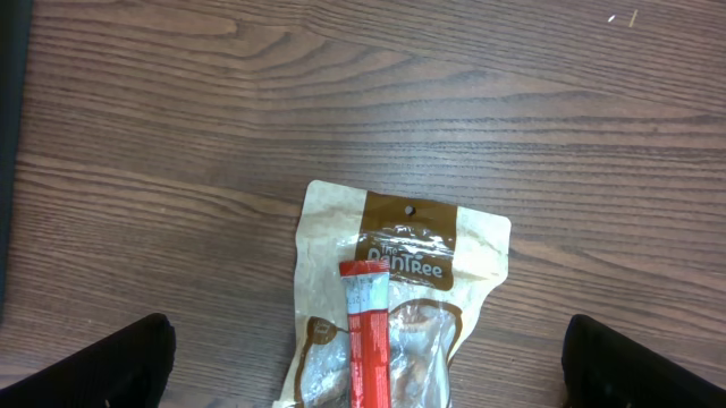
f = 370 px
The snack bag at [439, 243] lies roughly 18 centimetres from the fingertips.
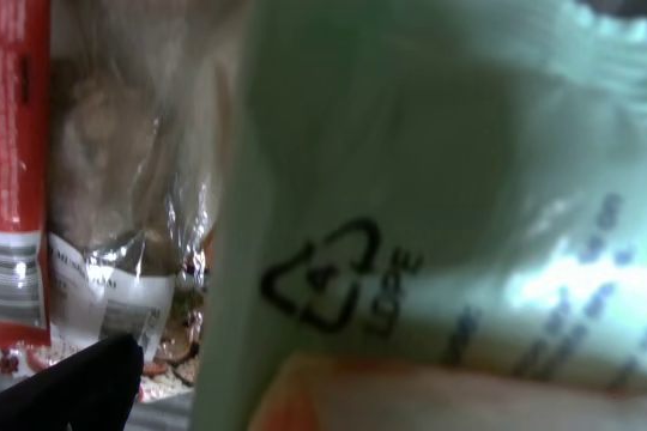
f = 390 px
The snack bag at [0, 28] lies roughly 10 centimetres from the fingertips.
